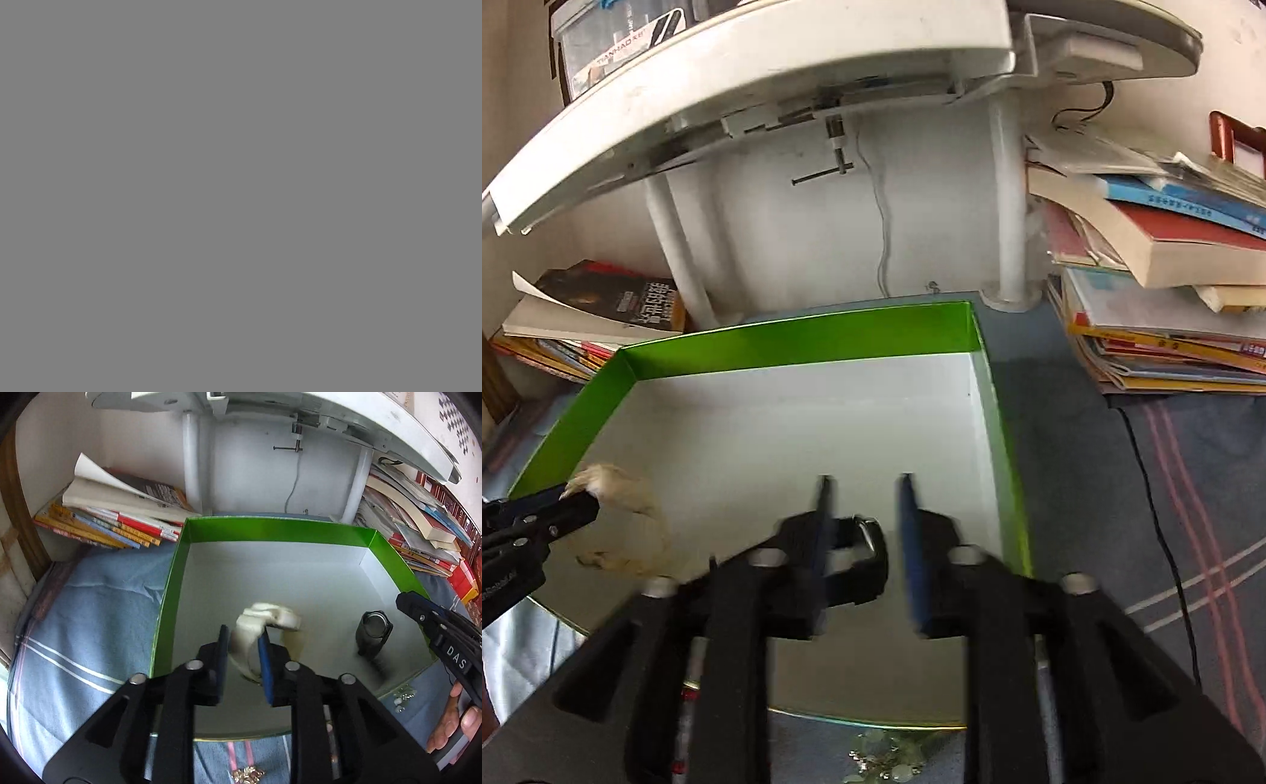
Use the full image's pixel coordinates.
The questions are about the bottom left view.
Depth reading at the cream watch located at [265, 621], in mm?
about 114 millimeters

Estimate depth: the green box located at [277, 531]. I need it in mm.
about 220 millimeters

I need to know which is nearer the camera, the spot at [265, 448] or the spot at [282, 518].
the spot at [282, 518]

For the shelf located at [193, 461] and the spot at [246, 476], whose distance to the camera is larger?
the spot at [246, 476]

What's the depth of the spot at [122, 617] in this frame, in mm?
about 184 millimeters

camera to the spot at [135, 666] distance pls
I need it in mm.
about 149 millimeters

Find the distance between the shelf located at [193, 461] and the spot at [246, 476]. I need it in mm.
about 135 millimeters

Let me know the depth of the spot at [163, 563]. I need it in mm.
about 247 millimeters

